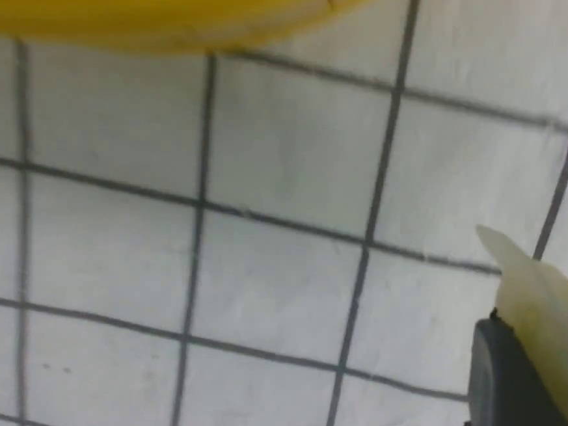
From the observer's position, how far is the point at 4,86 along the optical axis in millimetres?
166

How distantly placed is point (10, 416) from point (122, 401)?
0.039 m

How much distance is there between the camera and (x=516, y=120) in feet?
0.498

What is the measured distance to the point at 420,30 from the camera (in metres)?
0.148

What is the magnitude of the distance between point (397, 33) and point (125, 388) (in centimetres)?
13.5

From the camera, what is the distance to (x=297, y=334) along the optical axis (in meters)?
0.179

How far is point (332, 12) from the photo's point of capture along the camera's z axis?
0.148 meters

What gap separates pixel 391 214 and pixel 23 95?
10.5cm

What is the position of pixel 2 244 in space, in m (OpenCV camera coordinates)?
(-0.083, 0.009, 0.182)

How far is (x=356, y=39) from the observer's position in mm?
151

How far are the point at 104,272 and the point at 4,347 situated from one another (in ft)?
0.144

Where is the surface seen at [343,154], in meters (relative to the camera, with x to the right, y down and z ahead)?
(0.016, -0.016, 0.161)

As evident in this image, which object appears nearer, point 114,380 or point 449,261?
point 449,261

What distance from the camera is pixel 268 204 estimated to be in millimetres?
168

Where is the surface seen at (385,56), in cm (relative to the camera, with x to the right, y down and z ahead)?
(2.6, -4.0, 15.1)

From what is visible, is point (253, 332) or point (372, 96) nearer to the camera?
point (372, 96)

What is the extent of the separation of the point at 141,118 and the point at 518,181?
0.341ft

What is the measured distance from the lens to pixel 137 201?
17.2cm

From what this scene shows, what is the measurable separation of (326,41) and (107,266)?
9.2cm

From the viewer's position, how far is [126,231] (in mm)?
176
